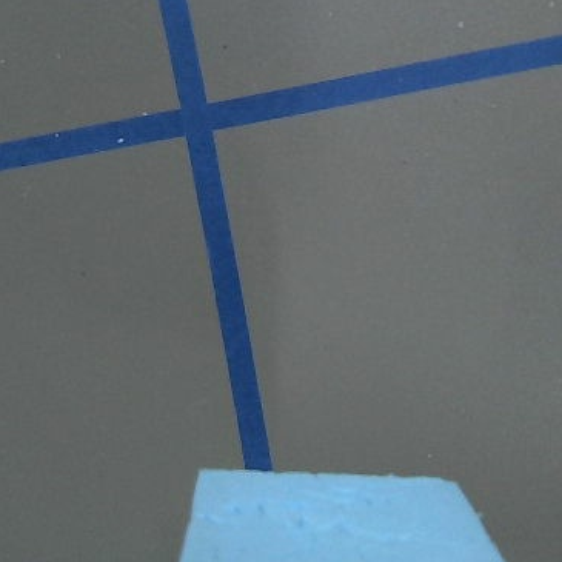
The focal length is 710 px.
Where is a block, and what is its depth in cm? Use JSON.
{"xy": [287, 542], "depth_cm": 10.8}
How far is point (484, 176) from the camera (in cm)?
25.3
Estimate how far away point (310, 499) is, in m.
0.122
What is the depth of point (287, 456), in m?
0.262
